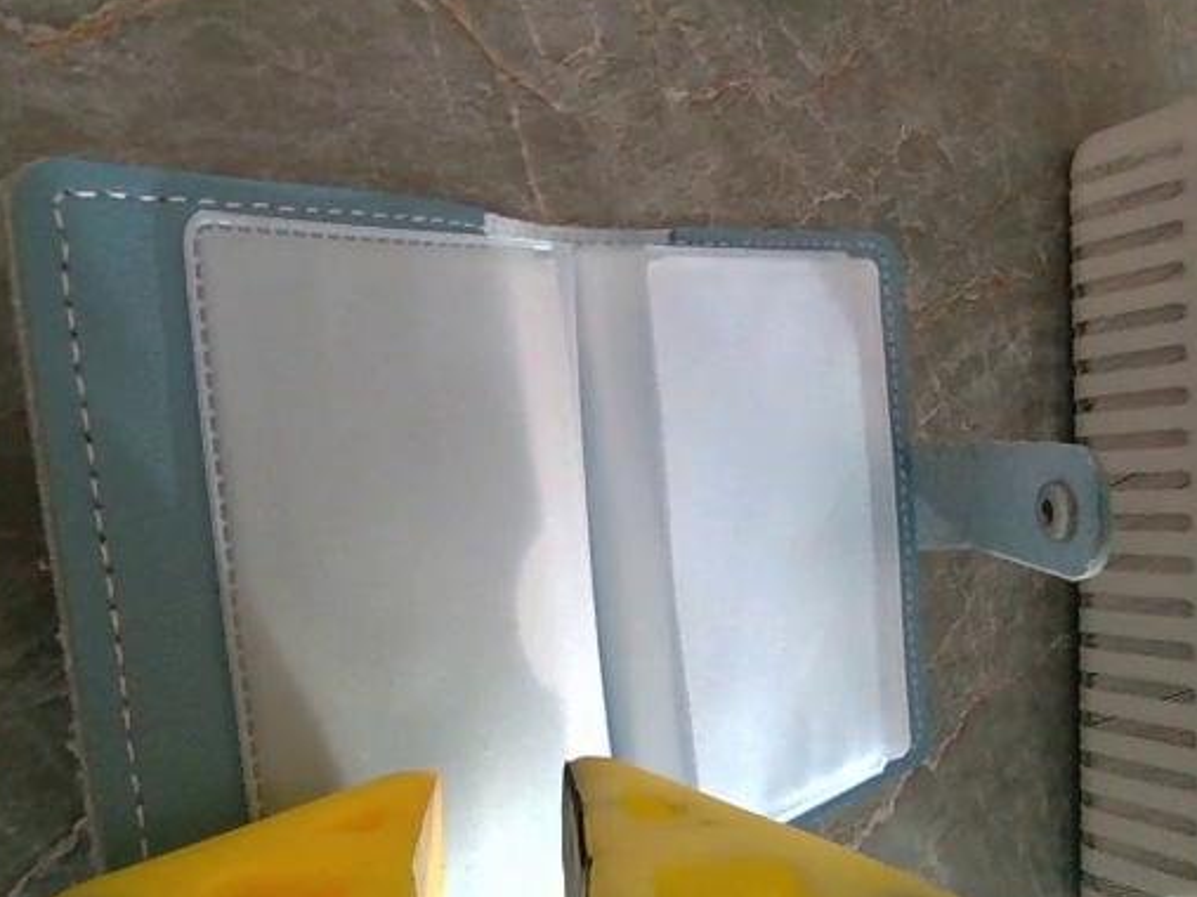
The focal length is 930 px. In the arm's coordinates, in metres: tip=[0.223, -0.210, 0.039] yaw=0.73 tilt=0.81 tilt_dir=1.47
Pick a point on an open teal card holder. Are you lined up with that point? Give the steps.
Open teal card holder: at (126, 513)
Where the gripper would land if lowered vertically: (358, 753)
Error right in the picture: about -0.034 m
Error up in the picture: about 0.030 m
Picture right, in the arm's axes = (cos(yaw), sin(yaw)) = (cos(0.73), sin(0.73)) = (0.745, 0.667)
Picture up, in the arm's axes = (-sin(yaw), cos(yaw)) = (-0.667, 0.745)
Move = error right * picture right + error up * picture up = -0.034 * (0.745, 0.667) + 0.030 * (-0.667, 0.745) = (-0.045, 0.000) m
New position = tip + move = (0.223, -0.210) + (-0.045, 0.000) = (0.178, -0.210) m
Distance to move = sqrt((-0.045)^2 + 0.000^2) = 0.045 m
Lined up (within 0.02 m)? 0.045 >= 0.02, so no
